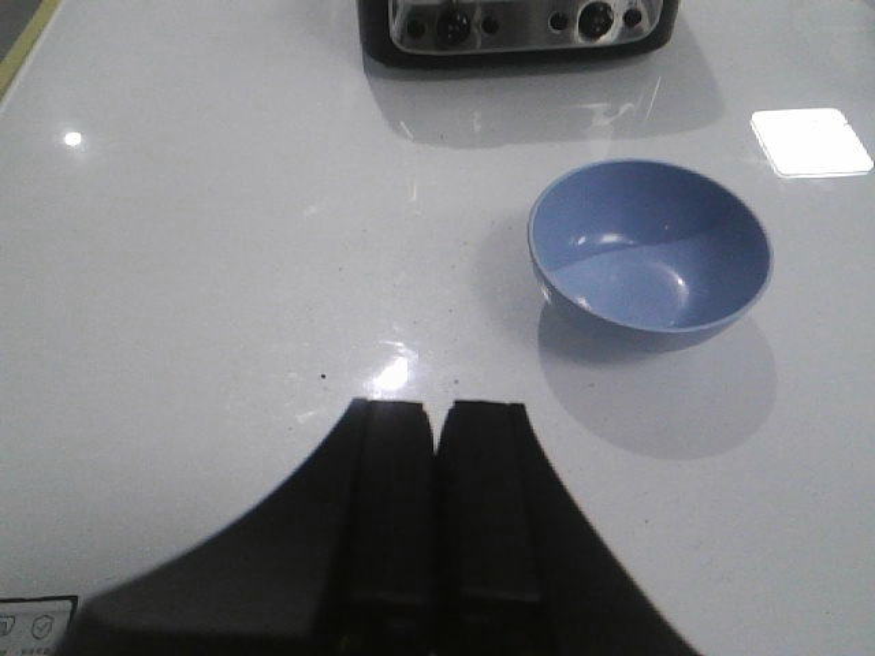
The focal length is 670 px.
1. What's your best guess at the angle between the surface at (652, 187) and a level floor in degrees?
65°
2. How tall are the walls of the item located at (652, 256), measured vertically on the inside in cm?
5.4 cm
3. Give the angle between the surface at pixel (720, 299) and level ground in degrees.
62°
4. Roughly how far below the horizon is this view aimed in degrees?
54°
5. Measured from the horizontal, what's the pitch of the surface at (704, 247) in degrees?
58°
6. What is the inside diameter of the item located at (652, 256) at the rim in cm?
12.9 cm
